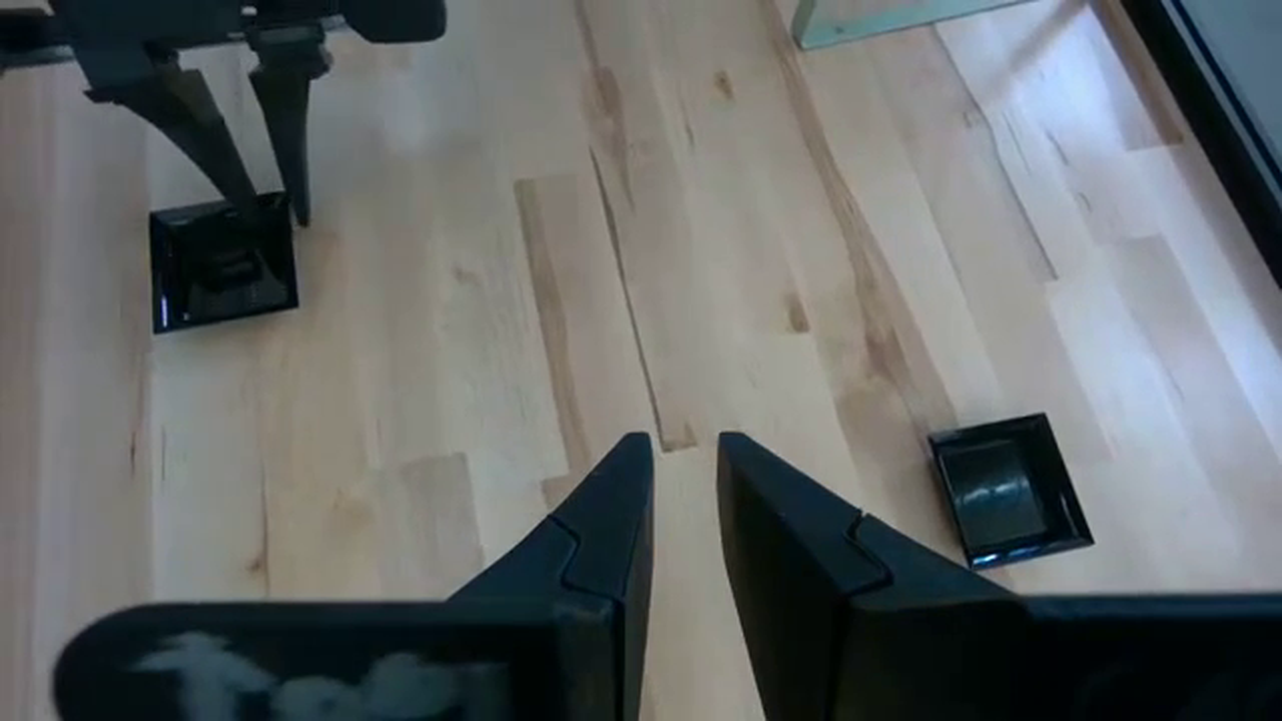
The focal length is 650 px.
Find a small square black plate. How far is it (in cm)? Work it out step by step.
Position in the image: (998, 461)
Edge pixels: (986, 425), (1033, 557)
Apparent size = sqrt((1033 - 986)^2 + (557 - 425)^2) = 140 px
Physical size ≈ 6.1 cm
Distance = focal length * physical size / apparent size = 650 * 6.1 / 140 = 28.3 cm
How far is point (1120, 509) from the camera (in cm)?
31.0
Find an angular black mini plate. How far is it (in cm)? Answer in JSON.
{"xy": [225, 277], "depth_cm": 30.0}
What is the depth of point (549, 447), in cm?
29.8
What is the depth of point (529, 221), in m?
0.33
